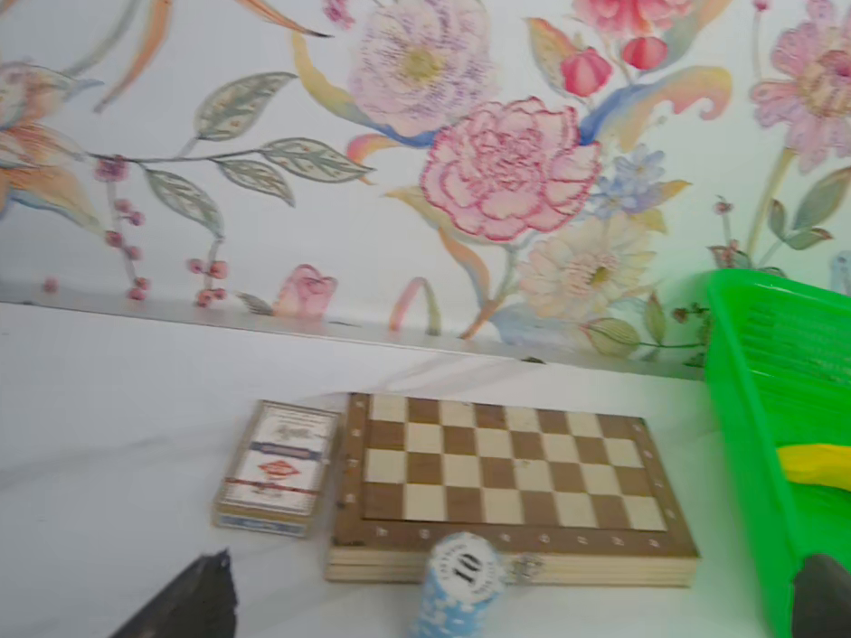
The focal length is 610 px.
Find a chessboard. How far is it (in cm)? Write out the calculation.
Location: (550, 482)
Edge pixels: (338, 486), (674, 494)
Apparent size = √((674 − 338)² + (494 − 486)²) = 336 px
Real size ≈ 23.5 cm
Distance = focal length × real size ÷ apparent size = 610 × 23.5 ÷ 336 = 42.7 cm
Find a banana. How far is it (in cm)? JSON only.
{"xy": [839, 467], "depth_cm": 51.1}
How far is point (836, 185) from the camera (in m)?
0.609
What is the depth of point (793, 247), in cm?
63.9
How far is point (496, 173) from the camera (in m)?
0.549
